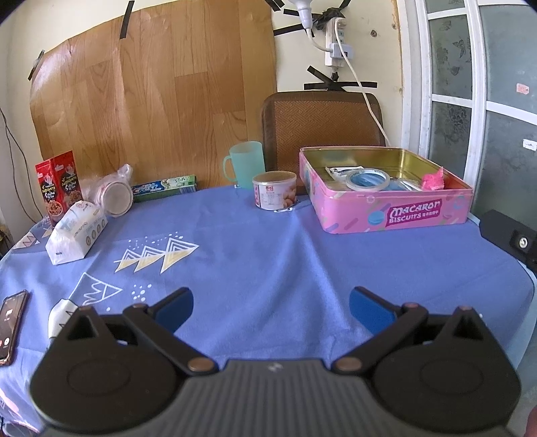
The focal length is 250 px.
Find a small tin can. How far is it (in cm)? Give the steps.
Location: (275, 188)
Edges: (254, 193), (296, 188)
Apparent size = √((296 − 254)² + (193 − 188)²) = 42 px
Real size ≈ 7.8 cm
Distance = focal length × real size ÷ apparent size = 250 × 7.8 ÷ 42 = 46.4 cm
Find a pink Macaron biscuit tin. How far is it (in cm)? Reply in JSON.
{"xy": [344, 210], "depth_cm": 35.8}
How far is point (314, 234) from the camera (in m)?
0.38
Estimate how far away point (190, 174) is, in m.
0.65
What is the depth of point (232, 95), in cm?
57.4
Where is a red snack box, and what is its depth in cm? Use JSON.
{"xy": [64, 179], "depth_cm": 43.4}
